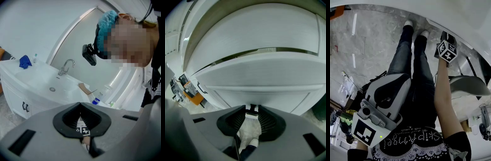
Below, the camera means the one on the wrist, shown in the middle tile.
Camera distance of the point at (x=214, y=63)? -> 13.5 centimeters
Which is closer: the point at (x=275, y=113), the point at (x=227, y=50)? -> the point at (x=275, y=113)
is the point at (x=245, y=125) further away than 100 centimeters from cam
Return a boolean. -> false
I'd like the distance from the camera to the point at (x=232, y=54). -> 9.8 centimeters
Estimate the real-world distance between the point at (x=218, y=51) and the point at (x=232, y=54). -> 4.4 centimeters
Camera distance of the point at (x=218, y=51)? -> 10.3 centimeters
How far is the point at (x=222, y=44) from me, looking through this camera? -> 8.9 centimeters
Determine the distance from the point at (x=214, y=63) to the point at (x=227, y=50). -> 7.1 centimeters
